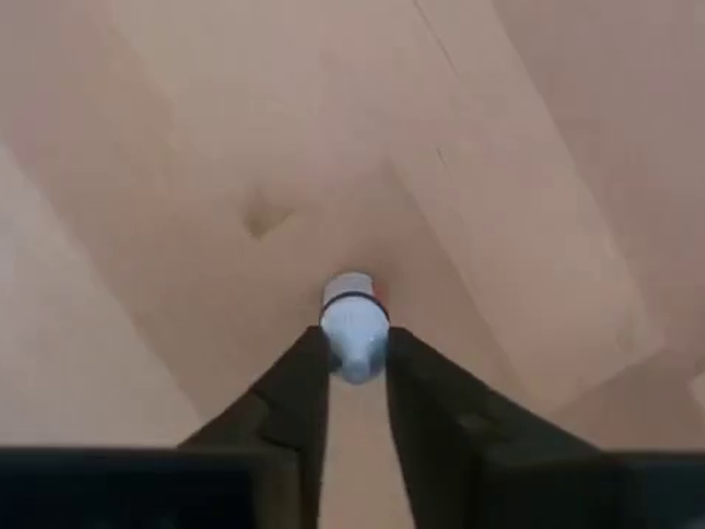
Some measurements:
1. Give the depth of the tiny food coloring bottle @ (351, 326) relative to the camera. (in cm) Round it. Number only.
11
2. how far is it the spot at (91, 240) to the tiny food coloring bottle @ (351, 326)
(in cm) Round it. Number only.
9
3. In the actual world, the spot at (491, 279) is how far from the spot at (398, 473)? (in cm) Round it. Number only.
7
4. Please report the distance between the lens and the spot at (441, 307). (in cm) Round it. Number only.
15
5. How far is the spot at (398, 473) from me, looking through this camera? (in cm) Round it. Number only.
16
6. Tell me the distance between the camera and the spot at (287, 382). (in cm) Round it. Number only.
7
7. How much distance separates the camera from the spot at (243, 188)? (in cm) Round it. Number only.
14
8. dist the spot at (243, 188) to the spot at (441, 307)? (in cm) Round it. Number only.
7
